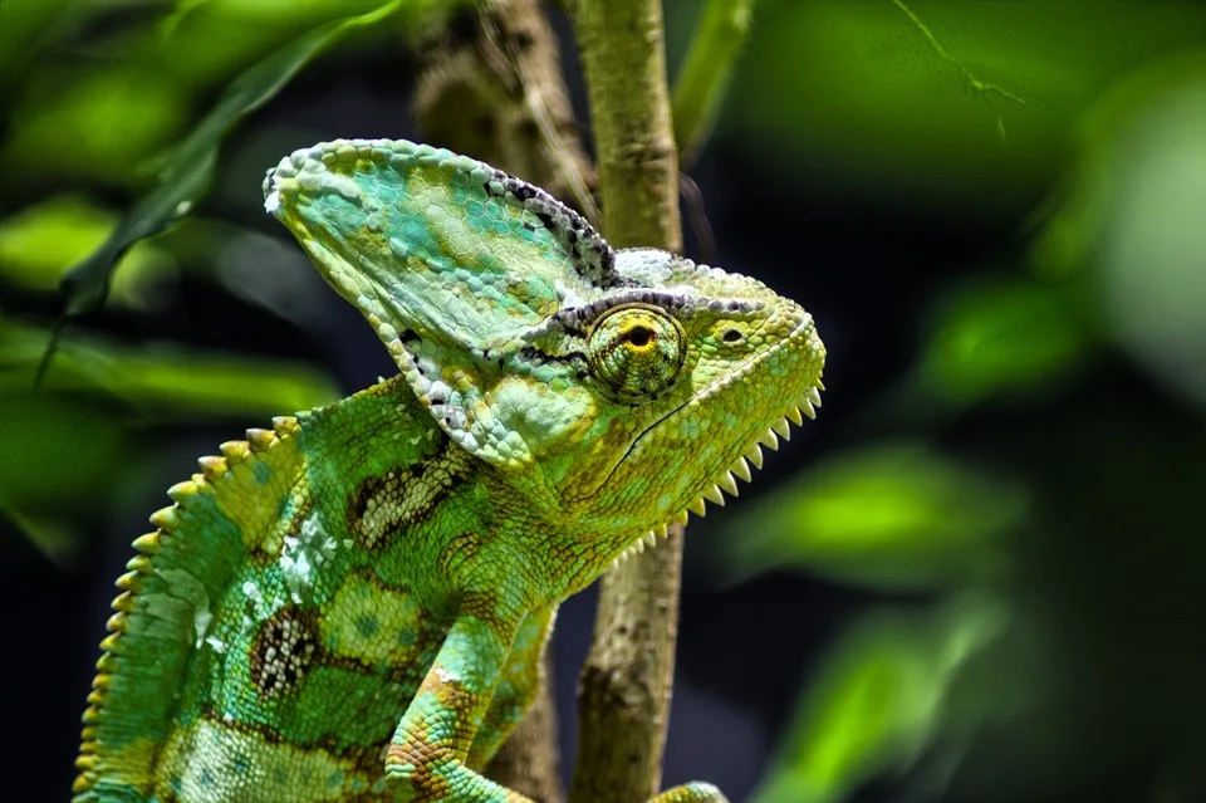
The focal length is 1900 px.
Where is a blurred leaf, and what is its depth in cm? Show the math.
Location: (883, 520)
Edge pixels: (730, 533), (1024, 513)
Span in pixels = √((1024 - 730)² + (533 - 513)²) = 295 px
Real span ≈ 5.5 cm
Depth = focal length × real span / span in pixels = 1900 × 5.5 / 295 = 35.4 cm
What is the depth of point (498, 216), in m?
0.293
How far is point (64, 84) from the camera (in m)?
0.407
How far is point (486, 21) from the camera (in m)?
0.378
